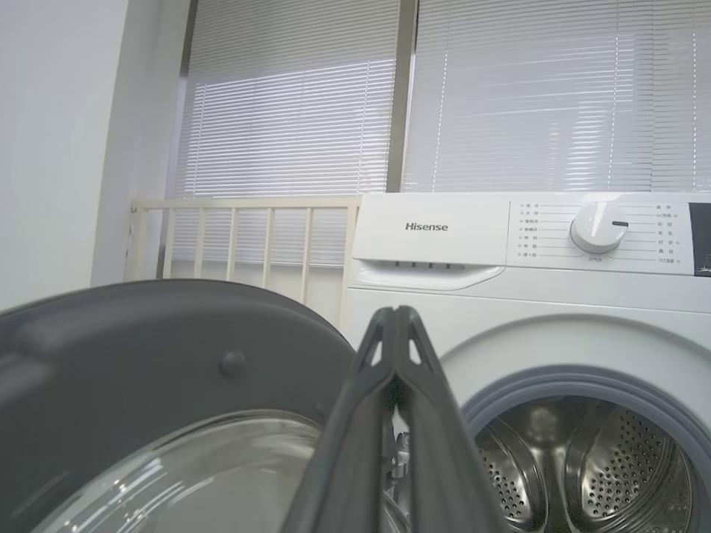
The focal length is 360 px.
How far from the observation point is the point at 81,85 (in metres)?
0.908

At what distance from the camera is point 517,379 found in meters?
0.384

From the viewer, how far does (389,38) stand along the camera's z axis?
3.649 ft

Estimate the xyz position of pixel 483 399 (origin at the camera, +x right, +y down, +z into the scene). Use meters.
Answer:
(0.145, 0.151, 0.396)

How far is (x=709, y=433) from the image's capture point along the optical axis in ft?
1.031

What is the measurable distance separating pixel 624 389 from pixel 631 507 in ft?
0.488

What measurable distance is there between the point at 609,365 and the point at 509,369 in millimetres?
100

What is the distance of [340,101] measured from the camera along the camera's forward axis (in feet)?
3.812

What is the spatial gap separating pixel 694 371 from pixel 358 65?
1169mm

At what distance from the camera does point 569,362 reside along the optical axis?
362mm

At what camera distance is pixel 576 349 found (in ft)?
1.181

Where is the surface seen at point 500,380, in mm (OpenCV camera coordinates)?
(163, 129, 391)

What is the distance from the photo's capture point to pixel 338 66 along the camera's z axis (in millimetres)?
1166

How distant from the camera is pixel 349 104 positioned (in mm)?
1151

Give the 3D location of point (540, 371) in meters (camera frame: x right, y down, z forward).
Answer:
(0.201, 0.116, 0.374)
